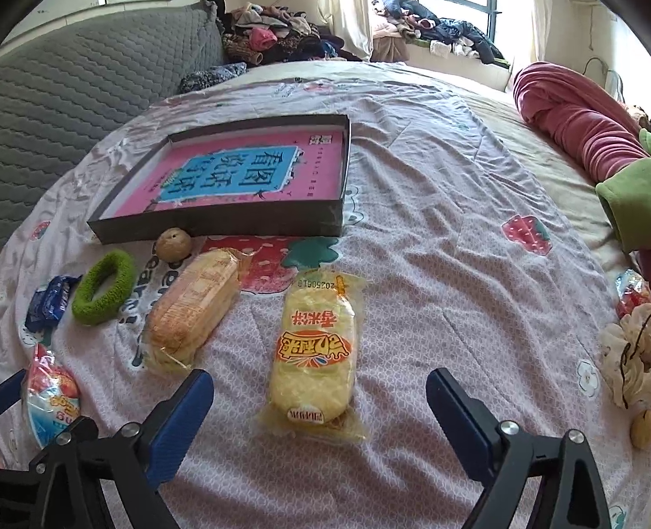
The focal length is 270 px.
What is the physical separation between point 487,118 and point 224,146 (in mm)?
565

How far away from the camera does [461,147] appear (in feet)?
1.144

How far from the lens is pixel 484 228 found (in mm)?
225

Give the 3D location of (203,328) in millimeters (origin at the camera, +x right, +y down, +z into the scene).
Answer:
(-73, 37, 147)

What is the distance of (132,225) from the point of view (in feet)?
0.738

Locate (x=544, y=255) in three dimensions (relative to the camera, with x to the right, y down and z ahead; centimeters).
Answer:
(21.3, -1.6, 20.2)

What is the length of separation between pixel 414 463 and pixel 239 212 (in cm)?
21.7

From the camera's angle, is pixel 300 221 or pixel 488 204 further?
pixel 488 204

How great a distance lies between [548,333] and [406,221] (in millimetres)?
154

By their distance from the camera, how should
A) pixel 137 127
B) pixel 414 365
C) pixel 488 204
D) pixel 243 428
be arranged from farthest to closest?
pixel 137 127, pixel 488 204, pixel 414 365, pixel 243 428

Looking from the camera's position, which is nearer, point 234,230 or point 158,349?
point 158,349

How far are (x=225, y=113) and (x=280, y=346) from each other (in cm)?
53.1

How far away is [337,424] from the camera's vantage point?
0.108 m

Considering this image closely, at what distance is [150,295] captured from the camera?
18.5cm

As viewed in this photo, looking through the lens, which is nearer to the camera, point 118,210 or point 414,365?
point 414,365

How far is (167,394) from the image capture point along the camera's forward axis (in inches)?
4.97

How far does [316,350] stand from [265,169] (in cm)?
24.3

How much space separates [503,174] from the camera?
305 millimetres

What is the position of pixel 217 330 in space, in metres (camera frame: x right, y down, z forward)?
(-0.068, 0.041, 0.159)

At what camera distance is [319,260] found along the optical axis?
203 millimetres

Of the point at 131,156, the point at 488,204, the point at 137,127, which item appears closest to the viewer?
the point at 488,204

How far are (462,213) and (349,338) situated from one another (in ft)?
0.621

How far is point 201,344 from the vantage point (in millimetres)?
145
